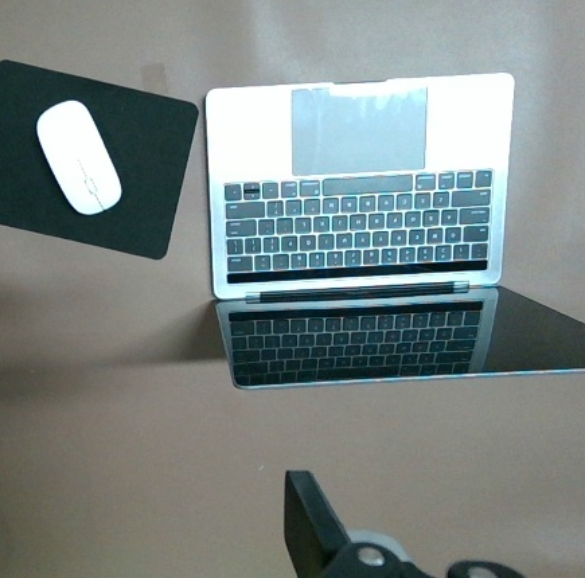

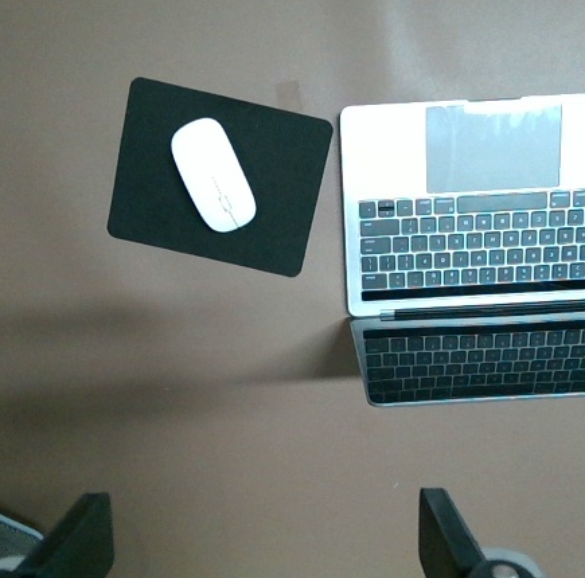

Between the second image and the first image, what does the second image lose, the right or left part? Right.
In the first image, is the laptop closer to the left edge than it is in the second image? Yes.
